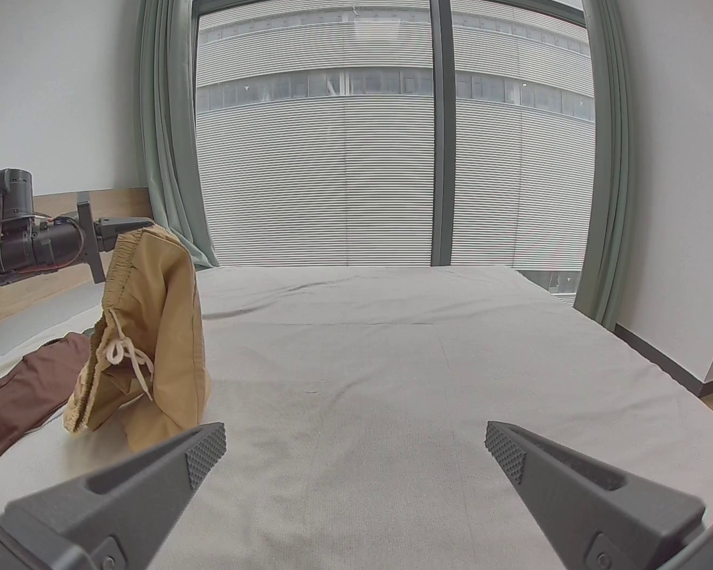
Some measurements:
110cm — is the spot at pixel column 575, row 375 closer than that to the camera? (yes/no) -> Yes.
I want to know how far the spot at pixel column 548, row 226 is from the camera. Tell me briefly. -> It's 139.1cm away.
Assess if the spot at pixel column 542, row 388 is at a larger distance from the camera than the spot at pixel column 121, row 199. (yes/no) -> No.
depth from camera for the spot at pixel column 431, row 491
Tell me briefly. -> 30.8cm, roughly.
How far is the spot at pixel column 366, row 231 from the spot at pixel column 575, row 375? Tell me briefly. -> About 120.7cm.
